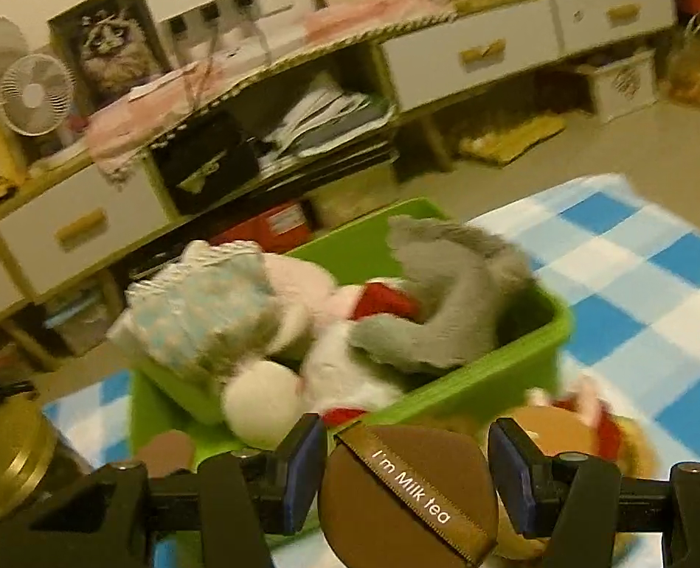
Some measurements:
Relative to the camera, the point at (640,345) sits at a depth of 0.31m.
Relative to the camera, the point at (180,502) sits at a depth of 0.09m.
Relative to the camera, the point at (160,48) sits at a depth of 1.22m.
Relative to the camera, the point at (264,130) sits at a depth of 1.23m.
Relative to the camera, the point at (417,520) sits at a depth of 0.11m.
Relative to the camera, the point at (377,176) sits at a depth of 1.28m.
